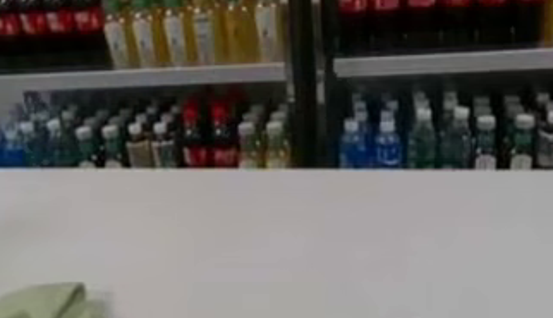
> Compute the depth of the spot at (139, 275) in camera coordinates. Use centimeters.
45.7 centimeters.
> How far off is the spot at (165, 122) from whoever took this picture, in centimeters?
144.8 centimeters.
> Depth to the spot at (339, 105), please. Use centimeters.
129.8 centimeters.
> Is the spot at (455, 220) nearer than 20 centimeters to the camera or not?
No.
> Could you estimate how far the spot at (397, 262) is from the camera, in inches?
17.5 inches.
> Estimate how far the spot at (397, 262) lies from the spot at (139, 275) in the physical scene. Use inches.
8.2 inches.
